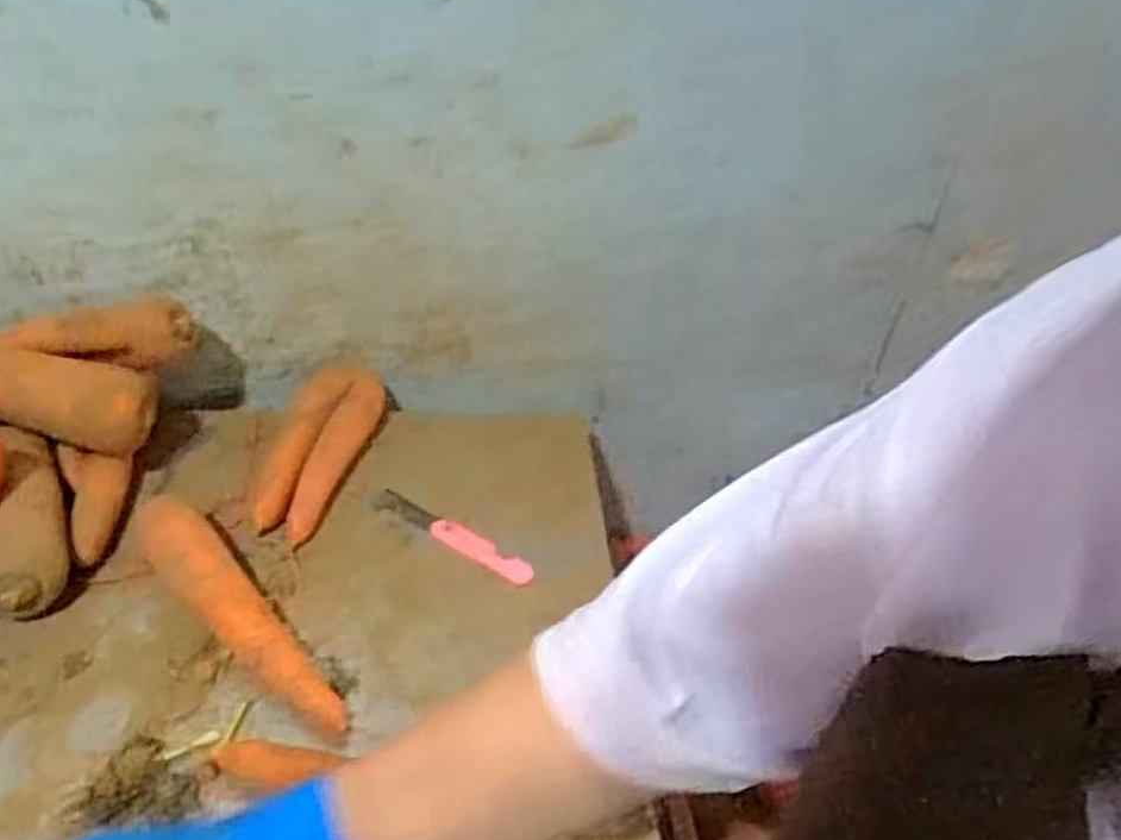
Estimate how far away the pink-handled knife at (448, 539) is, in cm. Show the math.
Opposite edges: (381, 494), (533, 582)
Physical size parallel to the image plane ≈ 13.8 cm
Size in pixels = √((533 − 381)² + (582 − 494)²) = 176 px
Focal length ≈ 940 px
Distance from the camera = focal length × physical size / size in pixels = 940 × 13.8 / 176 = 73.7 cm
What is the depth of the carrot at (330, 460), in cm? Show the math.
Opposite edges: (381, 381), (285, 537)
Physical size parallel to the image plane ≈ 15.2 cm
Size in pixels = √((381 − 285)² + (537 − 381)²) = 183 px
Distance from the camera = focal length × physical size / size in pixels = 940 × 15.2 / 183 = 78.1 cm
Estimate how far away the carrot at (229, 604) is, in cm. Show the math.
Opposite edges: (146, 502), (343, 738)
Physical size parallel to the image plane ≈ 21.3 cm
Size in pixels = √((343 − 146)² + (738 − 502)²) = 307 px
Distance from the camera = focal length × physical size / size in pixels = 940 × 21.3 / 307 = 65.2 cm
